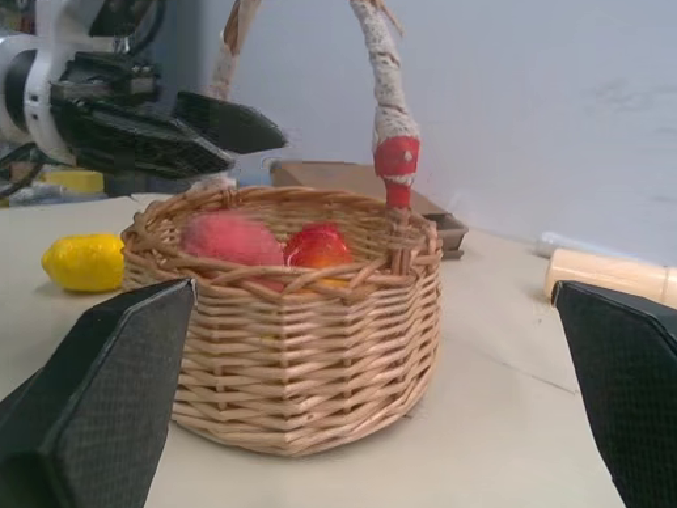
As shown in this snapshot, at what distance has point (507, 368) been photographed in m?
0.384

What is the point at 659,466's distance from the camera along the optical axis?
0.068 meters

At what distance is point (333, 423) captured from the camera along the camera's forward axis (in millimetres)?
265

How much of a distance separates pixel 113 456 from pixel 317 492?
0.643 feet

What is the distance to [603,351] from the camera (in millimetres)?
83

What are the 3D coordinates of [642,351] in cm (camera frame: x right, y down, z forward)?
(4.3, 1.4, 7.2)

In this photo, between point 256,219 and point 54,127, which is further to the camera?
point 256,219

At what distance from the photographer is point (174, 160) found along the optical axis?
263 mm

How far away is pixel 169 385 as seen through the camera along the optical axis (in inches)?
3.36

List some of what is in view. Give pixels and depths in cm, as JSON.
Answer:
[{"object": "lemon", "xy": [84, 261], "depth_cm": 43.5}]

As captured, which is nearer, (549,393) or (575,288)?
(575,288)

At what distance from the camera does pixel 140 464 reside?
0.073m

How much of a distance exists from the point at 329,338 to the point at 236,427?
0.228 feet

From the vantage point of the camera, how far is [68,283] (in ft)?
1.430

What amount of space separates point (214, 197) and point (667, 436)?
1.195ft

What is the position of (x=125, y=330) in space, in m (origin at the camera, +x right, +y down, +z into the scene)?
(-0.029, 0.010, 0.069)

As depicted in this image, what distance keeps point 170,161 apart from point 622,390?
0.237m

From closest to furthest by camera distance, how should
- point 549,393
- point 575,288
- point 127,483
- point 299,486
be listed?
point 127,483 < point 575,288 < point 299,486 < point 549,393
